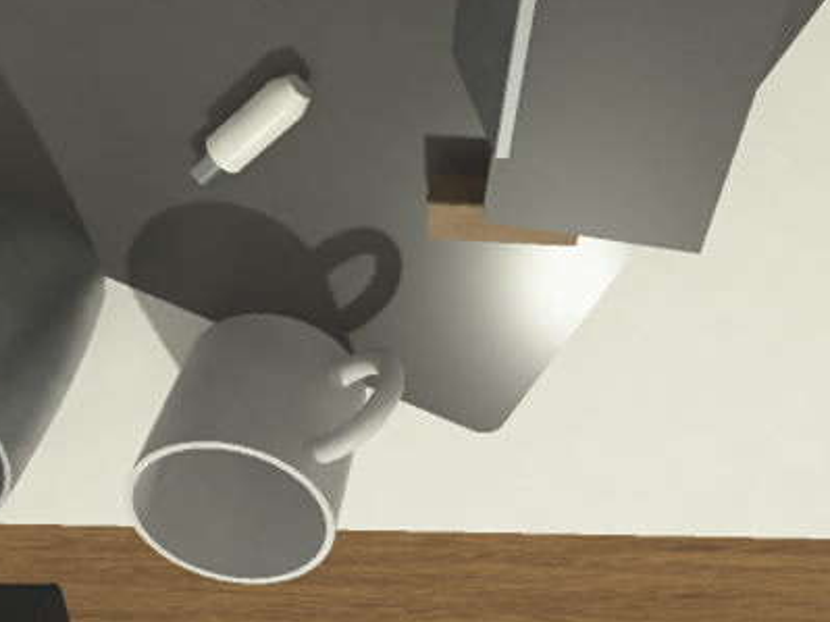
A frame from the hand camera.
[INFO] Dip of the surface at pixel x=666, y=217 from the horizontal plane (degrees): 0
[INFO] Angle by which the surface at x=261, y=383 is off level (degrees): 90
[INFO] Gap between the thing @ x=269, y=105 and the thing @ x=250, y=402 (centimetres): 6
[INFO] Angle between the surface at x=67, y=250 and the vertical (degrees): 8
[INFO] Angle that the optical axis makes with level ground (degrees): 53
